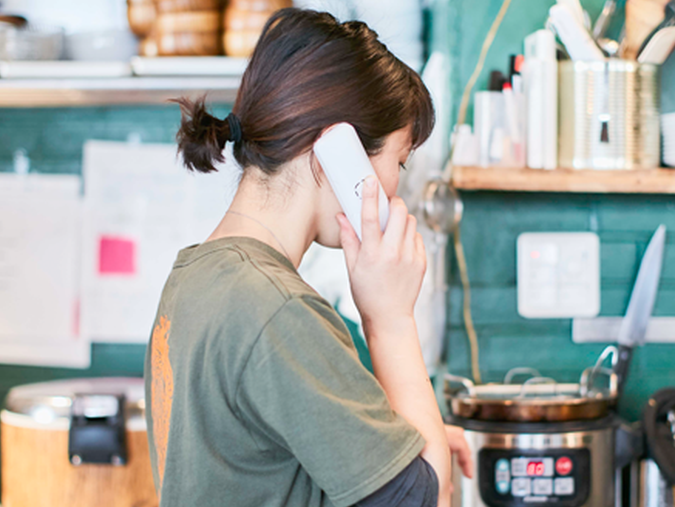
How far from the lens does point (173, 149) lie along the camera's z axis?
1934 mm

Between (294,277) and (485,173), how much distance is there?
2.45ft

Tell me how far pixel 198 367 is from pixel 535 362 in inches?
39.8

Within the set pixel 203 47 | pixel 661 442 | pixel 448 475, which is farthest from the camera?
pixel 203 47

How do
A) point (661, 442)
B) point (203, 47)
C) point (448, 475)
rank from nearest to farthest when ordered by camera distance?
1. point (448, 475)
2. point (661, 442)
3. point (203, 47)

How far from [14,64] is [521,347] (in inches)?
46.3

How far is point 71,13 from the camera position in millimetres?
1933

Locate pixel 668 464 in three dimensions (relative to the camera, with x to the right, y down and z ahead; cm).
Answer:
(57, 36, 137)

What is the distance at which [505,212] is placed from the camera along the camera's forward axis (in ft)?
5.22

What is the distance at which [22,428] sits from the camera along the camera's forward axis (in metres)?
1.57

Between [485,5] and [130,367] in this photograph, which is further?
[130,367]

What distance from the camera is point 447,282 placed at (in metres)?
1.61

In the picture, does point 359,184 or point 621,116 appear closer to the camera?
point 359,184

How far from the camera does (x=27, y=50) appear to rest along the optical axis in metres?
1.76

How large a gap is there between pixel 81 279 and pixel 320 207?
1198mm

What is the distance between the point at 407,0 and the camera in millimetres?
1920

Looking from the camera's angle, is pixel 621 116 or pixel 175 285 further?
pixel 621 116

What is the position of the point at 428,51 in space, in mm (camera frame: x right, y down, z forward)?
(211, -466, 1885)

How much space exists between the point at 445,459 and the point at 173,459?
0.84 ft

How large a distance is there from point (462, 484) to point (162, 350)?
2.29 ft

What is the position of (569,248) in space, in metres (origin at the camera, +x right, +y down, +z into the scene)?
(0.46, -0.01, 1.59)

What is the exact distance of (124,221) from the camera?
1899mm

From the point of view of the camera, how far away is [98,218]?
74.9 inches
